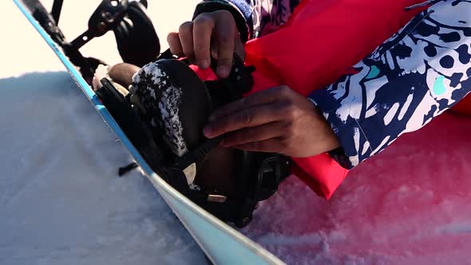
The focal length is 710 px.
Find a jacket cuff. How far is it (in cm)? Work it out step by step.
Position in the image: (338, 128)
Opposite edges: (322, 89), (354, 166)
Apparent size = √((354 − 322)² + (166 − 89)²) = 83 px
Physical size ≈ 11.5 cm
Depth = focal length × physical size / apparent size = 710 × 11.5 / 83 = 98.4 cm
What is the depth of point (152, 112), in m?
0.96
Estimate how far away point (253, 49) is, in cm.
116.1
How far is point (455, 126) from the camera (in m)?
1.26
